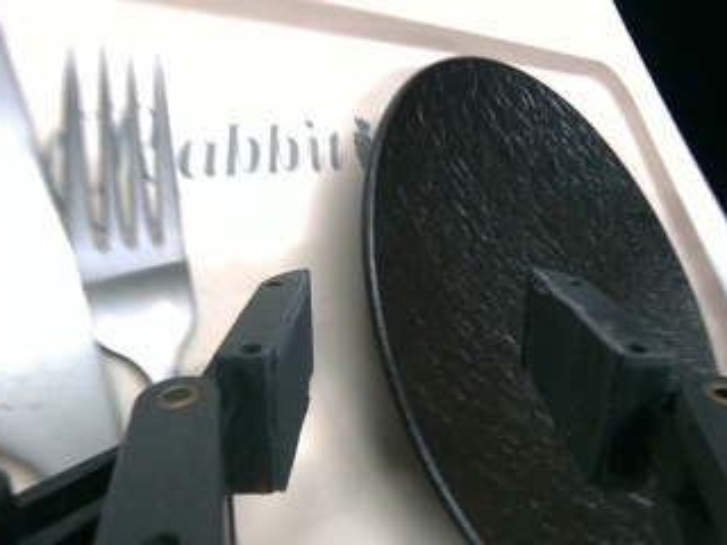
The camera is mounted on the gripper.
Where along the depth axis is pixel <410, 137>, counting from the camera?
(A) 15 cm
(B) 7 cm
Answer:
(A)
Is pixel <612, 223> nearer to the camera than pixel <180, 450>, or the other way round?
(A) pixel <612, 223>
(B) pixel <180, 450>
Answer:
(B)
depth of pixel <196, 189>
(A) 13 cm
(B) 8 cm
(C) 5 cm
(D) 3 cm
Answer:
(A)
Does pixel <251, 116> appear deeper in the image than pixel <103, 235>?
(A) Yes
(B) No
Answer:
(A)
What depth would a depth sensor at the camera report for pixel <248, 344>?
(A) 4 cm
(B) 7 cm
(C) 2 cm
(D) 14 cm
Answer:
(B)
